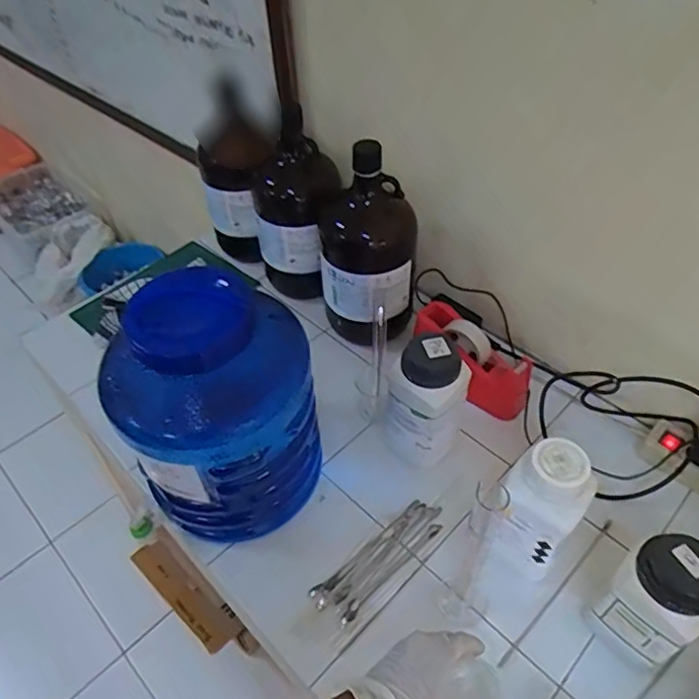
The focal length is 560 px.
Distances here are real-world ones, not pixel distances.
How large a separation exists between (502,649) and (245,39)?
1.04 meters

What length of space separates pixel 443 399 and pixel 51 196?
7.848 feet

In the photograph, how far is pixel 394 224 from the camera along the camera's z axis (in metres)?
0.84

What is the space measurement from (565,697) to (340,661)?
9.99 inches

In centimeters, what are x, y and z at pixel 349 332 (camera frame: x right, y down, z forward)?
(-0.1, -3.1, 100.0)

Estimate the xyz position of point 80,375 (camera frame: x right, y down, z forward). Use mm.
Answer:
(-520, 51, 1092)

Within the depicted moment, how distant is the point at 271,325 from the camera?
64.2 centimetres

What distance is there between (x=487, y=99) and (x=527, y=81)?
0.06 meters

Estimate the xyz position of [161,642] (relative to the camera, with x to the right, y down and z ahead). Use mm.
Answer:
(-484, 754, 1454)

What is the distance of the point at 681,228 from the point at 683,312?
4.63 inches

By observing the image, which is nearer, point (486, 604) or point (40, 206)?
point (486, 604)

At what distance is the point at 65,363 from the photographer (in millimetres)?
1079

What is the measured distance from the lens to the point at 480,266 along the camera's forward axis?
0.97 metres

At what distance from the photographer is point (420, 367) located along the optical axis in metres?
0.70

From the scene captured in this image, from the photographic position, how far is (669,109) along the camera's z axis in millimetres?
739

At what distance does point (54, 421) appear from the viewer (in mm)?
1963

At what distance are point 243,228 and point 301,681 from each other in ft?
2.51

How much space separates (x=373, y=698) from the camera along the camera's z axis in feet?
1.60

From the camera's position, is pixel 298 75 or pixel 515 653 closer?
pixel 515 653

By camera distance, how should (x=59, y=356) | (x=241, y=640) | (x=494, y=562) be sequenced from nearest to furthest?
(x=494, y=562) → (x=59, y=356) → (x=241, y=640)

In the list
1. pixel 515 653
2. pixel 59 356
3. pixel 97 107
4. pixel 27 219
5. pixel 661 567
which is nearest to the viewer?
pixel 661 567

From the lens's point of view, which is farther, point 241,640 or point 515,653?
point 241,640

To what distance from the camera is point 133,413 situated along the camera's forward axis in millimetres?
607
